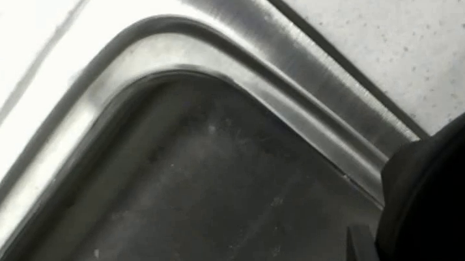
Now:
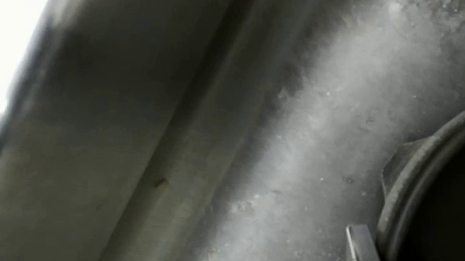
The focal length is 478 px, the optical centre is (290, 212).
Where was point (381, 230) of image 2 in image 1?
on the gripper
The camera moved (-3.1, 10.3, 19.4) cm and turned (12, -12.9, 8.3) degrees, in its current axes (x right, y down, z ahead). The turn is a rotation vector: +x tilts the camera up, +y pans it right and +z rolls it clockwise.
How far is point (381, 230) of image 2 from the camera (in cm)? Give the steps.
Match in image 1: it moves with the camera, so can't triangulate
Estimated depth ≈ 15.0 cm
